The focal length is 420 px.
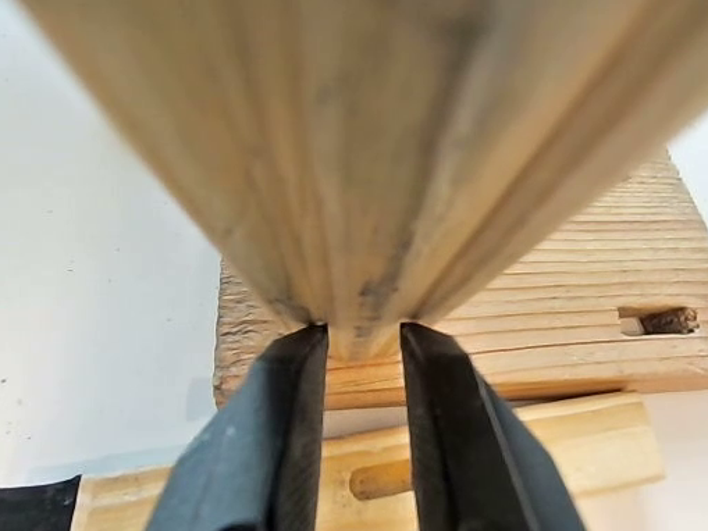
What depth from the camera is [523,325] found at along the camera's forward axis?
0.162 metres

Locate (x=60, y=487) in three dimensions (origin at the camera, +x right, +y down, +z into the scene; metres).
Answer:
(-0.092, 0.070, 0.132)

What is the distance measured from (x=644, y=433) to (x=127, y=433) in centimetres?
19.3

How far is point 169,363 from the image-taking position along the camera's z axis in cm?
17.0

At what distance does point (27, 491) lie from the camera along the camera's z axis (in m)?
0.131

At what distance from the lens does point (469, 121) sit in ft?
0.196

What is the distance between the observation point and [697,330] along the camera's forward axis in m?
0.166

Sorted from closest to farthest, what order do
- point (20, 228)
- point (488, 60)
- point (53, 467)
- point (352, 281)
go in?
point (488, 60), point (352, 281), point (53, 467), point (20, 228)

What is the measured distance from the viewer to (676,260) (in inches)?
7.23

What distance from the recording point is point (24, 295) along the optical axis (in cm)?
18.2

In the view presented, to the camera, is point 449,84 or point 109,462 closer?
point 449,84

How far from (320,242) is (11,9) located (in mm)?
321

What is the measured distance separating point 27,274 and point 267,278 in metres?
0.160

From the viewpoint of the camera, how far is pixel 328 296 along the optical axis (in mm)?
85

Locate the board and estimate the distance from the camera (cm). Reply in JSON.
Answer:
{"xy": [608, 288], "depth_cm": 17.4}

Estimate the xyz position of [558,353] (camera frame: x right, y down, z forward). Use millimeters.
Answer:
(79, 34, 157)

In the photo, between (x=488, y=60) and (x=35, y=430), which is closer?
(x=488, y=60)

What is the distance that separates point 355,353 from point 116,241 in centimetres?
13.2
